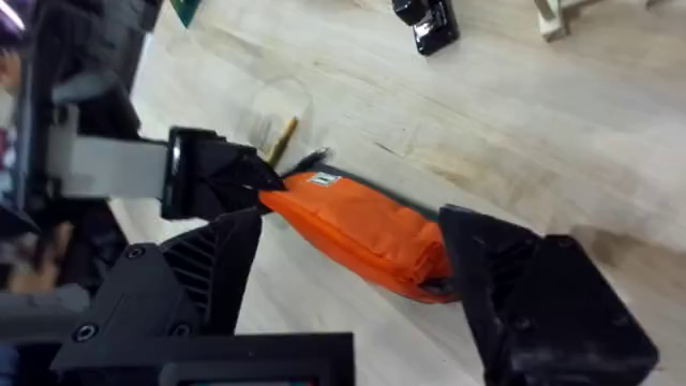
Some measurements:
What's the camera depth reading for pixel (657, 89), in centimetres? roughly 27.3 cm
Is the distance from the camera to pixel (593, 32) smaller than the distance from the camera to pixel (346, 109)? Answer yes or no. yes
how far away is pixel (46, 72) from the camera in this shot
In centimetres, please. roughly 32.9 cm
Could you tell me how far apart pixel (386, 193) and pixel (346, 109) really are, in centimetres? roughly 12.3 cm
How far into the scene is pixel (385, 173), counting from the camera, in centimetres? roughly 42.1 cm
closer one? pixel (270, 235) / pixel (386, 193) pixel (386, 193)
